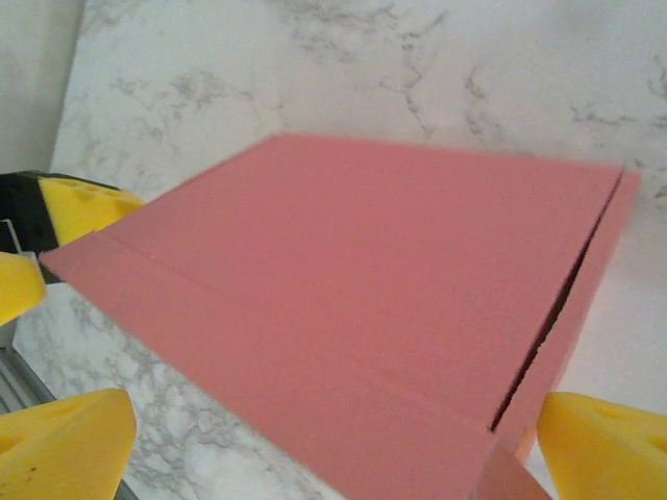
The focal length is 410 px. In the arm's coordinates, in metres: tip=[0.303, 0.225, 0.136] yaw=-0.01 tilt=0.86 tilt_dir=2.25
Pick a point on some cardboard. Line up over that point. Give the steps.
Cardboard: at (362, 294)
Spot straight below the gripper: (336, 411)
Offset right in the image ~ -0.006 m, after correcting for the viewing angle (in raw pixels, the point is right of the landing spot)
Offset up in the image ~ 0.029 m
Image right, in the arm's axes = (cos(yaw), sin(yaw)) = (cos(-0.01), sin(-0.01)) = (1.000, -0.010)
Image up, in the arm's axes = (-sin(yaw), cos(yaw)) = (0.010, 1.000)
Move = offset right * image right + offset up * image up = -0.006 * (1.000, -0.010) + 0.029 * (0.010, 1.000) = (-0.006, 0.029) m
Goal = tip + move = (0.303, 0.225) + (-0.006, 0.029) = (0.297, 0.254) m
Length of the move = sqrt((-0.006)**2 + 0.029**2) = 0.030 m
Already lined up (within 0.02 m)? 0.030 >= 0.02, so no
